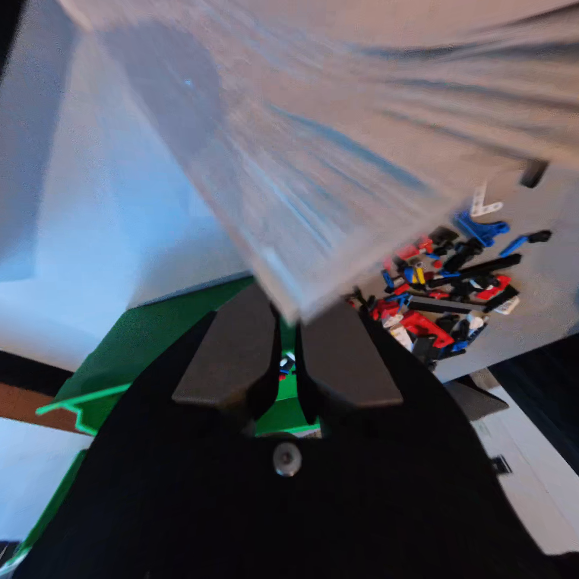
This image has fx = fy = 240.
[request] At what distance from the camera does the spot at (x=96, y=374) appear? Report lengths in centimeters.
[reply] Roughly 18.2 centimeters.
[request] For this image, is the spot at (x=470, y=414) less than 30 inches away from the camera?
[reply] Yes.
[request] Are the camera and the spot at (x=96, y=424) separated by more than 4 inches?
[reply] Yes.
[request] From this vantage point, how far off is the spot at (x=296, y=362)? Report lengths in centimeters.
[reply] Roughly 7.8 centimeters.
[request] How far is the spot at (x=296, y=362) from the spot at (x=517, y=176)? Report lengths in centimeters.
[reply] Roughly 23.7 centimeters.
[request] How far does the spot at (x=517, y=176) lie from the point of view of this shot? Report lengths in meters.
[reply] Roughly 0.190 meters.
